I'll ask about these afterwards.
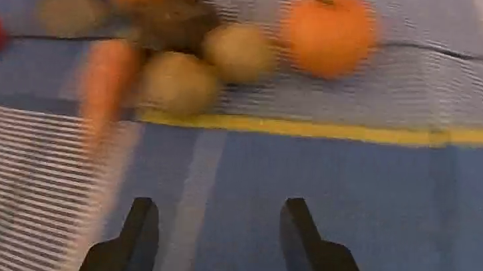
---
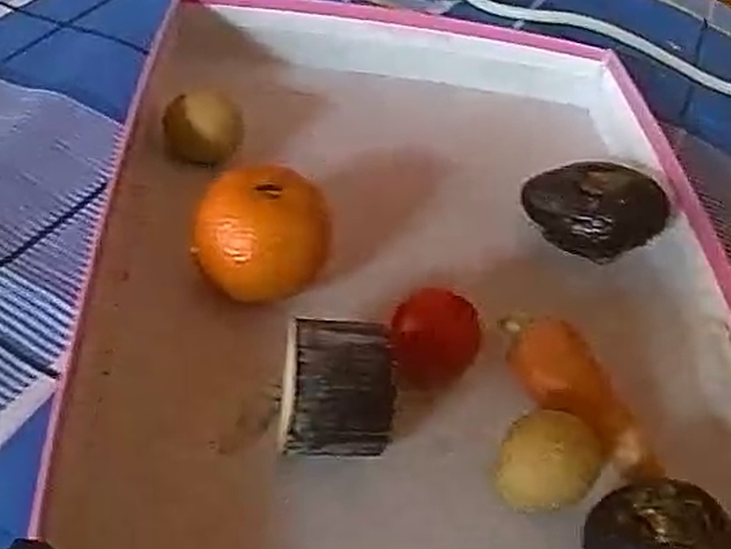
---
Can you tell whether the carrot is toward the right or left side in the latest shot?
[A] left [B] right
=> [B] right
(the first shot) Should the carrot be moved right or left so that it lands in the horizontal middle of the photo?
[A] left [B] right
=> [B] right
